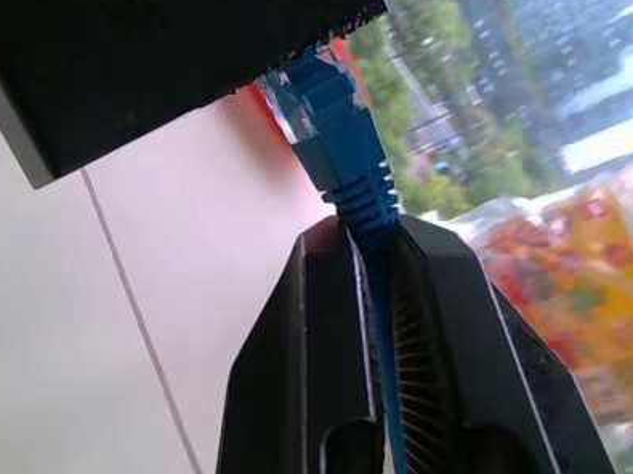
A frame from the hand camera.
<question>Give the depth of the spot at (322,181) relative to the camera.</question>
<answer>Approximately 90 mm.</answer>
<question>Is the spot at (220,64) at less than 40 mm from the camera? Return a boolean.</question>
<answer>False</answer>
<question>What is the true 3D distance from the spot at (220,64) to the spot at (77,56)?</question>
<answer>Approximately 18 mm.</answer>
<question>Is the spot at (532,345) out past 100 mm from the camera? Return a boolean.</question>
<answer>False</answer>
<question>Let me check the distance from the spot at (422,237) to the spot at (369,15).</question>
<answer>Around 31 mm, point to point.</answer>
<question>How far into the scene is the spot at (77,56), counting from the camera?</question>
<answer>Looks like 73 mm.</answer>
